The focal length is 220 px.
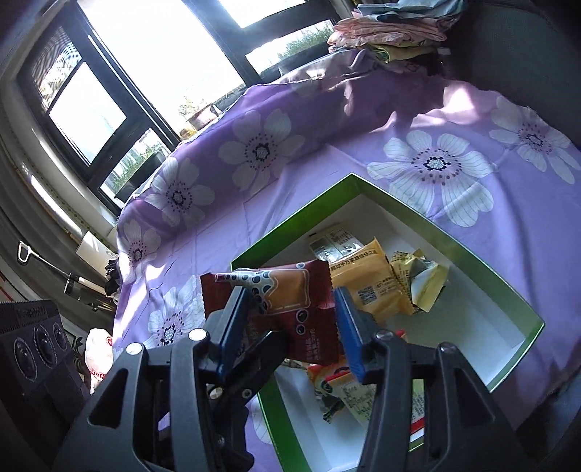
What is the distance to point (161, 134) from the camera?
3.334 feet

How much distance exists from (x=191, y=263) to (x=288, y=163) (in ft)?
1.10

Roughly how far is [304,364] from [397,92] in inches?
24.82

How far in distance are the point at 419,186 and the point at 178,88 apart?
4.380 feet

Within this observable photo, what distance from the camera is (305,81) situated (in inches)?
18.77

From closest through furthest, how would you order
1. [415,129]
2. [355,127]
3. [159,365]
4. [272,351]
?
[159,365] < [272,351] < [415,129] < [355,127]

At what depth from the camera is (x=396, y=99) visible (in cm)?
45.5

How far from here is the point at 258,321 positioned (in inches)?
4.64

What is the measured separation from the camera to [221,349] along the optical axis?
72mm

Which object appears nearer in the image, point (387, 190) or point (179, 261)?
point (387, 190)

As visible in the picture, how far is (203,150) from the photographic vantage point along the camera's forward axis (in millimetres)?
580

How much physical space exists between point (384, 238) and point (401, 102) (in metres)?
0.43

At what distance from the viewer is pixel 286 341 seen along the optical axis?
11.1cm

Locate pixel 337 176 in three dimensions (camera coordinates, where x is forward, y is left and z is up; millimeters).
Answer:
(401, -84, 112)

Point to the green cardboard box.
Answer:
(523,303)

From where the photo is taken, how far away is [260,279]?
4.88 inches

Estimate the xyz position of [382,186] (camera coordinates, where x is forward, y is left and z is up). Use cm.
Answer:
(32.2, -14.1, 7.8)

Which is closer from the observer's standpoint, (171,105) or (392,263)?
(392,263)
